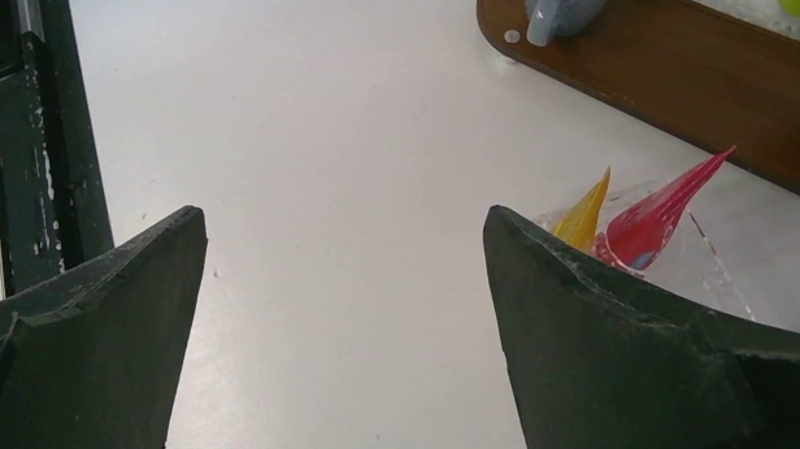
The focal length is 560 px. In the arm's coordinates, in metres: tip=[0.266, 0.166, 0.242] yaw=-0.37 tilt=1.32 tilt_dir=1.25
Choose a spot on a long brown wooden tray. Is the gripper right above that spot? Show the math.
Long brown wooden tray: pixel (726, 83)
Going straight down, the gripper lands at: (415, 328)
Offset right in the image ≈ 0.217 m
Offset up in the image ≈ 0.149 m
Image right, in the arm's axes = (cos(yaw), sin(yaw)) = (cos(-0.37), sin(-0.37)) = (0.932, -0.362)
Image up, in the arm's axes = (-sin(yaw), cos(yaw)) = (0.362, 0.932)
Move = offset right × image right + offset up × image up = 0.217 × (0.932, -0.362) + 0.149 × (0.362, 0.932) = (0.256, 0.060) m
New position = tip + move = (0.266, 0.166) + (0.256, 0.060) = (0.522, 0.226) m
Length of the move = √(0.256² + 0.060²) = 0.263 m
Lined up (within 0.02 m)? 0.263 ≥ 0.02, so no
